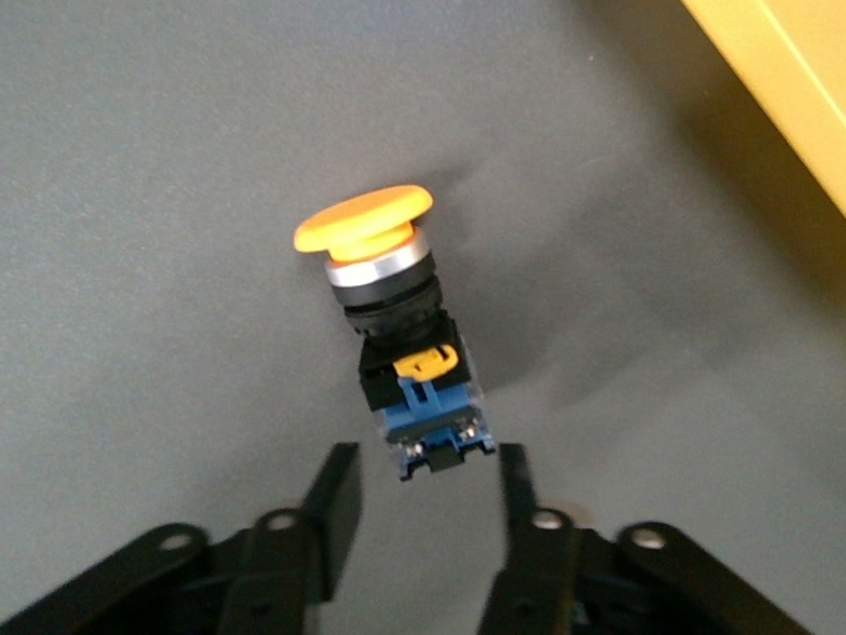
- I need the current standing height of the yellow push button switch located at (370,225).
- 3 cm.
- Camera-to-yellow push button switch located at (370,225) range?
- 14 cm.
